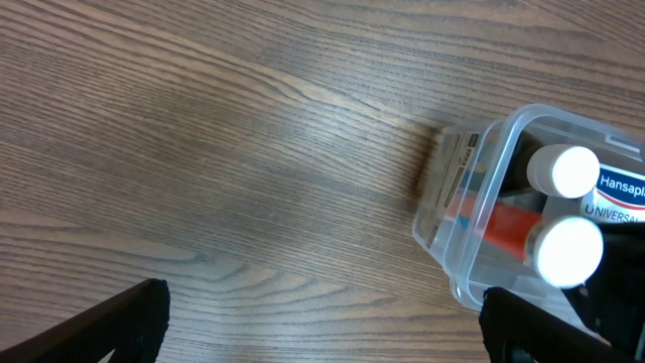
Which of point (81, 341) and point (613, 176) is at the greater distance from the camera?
point (613, 176)
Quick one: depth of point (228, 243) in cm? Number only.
27.4
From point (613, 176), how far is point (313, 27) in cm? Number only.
27.3
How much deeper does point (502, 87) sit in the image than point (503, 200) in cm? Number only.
7.6
